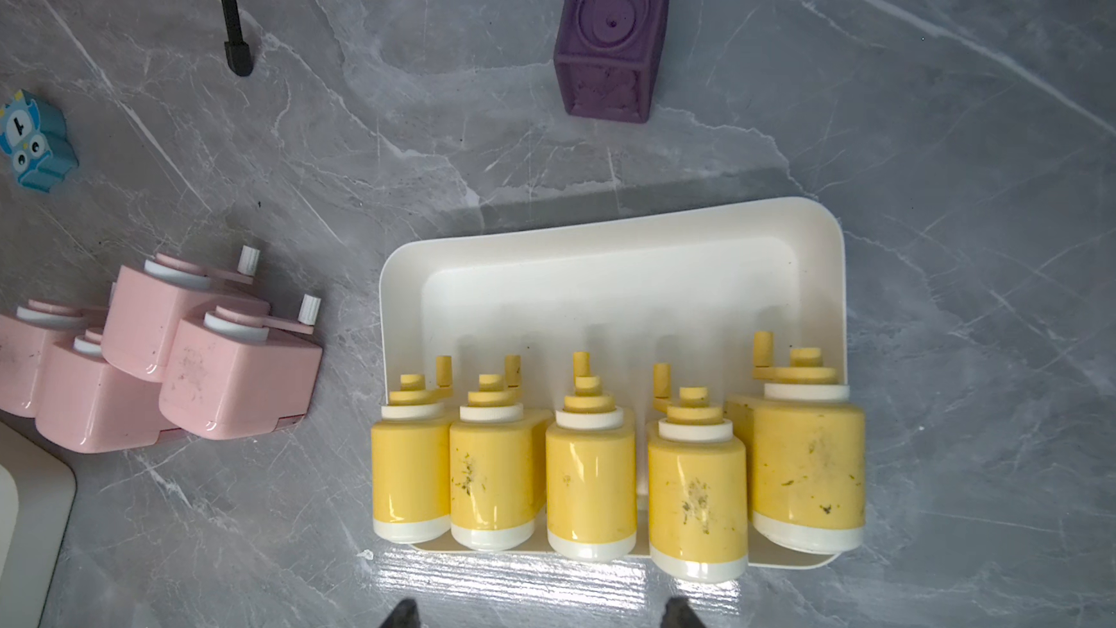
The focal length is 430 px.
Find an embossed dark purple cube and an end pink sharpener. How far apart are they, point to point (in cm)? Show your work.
Embossed dark purple cube: at (608, 41), depth ≈ 23.6 cm
End pink sharpener: at (241, 370), depth ≈ 26.8 cm
Offset across the image ≈ 27.9 cm
Depth offset = 26.8 - 23.6 = 3.2 cm
Straight-line distance = sqrt(offset across the image^2 + depth offset^2) = sqrt(27.9^2 + 3.2^2) = 28.1 cm
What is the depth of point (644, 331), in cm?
28.4
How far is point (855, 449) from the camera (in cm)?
18.7
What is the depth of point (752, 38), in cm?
26.9
